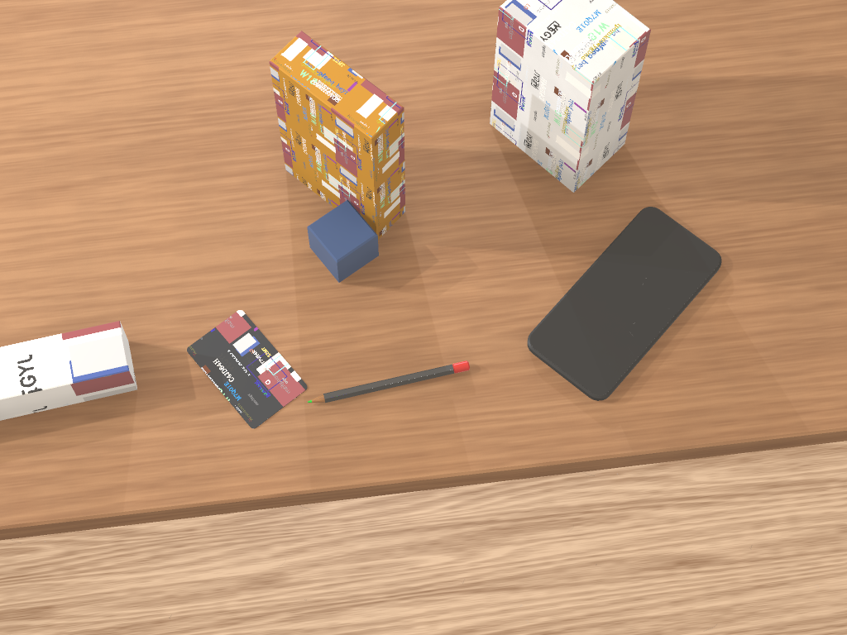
How much farther than the card at <246, 369> is the point at <686, 556> from the camera? A rough figure will do. 75 centimetres
More than 240 centimetres between the camera and the box at <340, 132>? nope
Distance of the pencil at <392, 382> from the lens? A rough figure will do. 125 centimetres
Is the point at <21, 410> nearer the camera than the point at <590, 479>, or is it the reverse? the point at <21, 410>
What is the depth value of the point at <606, 49>? A rough figure will do. 118 centimetres
From this vantage point, how far off is the point at <396, 151>? A rough figure will do. 121 centimetres
